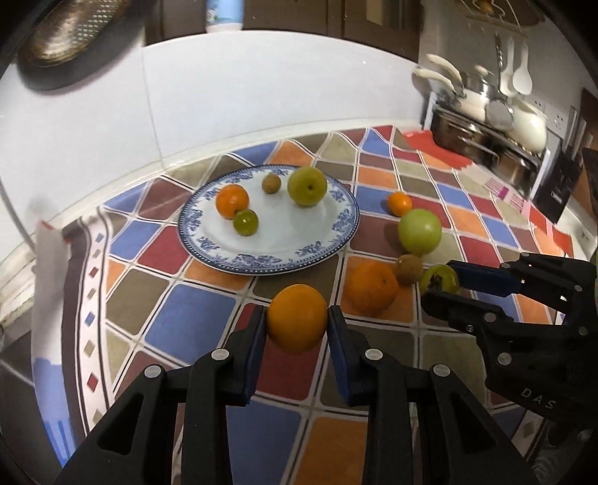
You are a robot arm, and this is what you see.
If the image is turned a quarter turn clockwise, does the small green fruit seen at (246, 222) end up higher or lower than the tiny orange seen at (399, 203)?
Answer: higher
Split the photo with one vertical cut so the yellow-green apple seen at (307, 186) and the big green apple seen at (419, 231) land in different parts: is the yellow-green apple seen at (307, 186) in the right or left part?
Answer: left
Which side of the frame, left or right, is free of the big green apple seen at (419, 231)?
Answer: left
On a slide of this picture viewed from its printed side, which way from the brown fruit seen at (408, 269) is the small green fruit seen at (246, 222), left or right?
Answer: left
